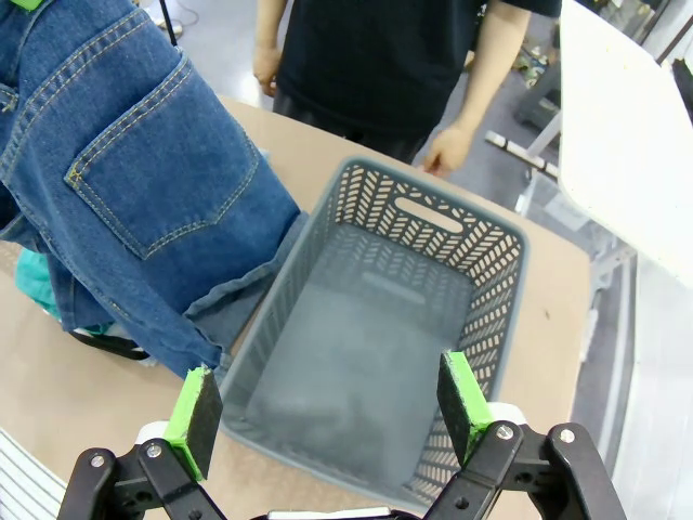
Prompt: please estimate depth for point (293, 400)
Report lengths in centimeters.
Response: 41.6 centimeters

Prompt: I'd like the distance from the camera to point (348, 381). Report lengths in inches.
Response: 17.1 inches

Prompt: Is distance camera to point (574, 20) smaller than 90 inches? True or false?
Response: True

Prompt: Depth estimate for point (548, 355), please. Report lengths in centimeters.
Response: 48.5 centimeters

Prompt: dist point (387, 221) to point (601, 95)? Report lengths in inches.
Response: 32.1 inches

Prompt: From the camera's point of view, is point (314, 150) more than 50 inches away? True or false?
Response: False

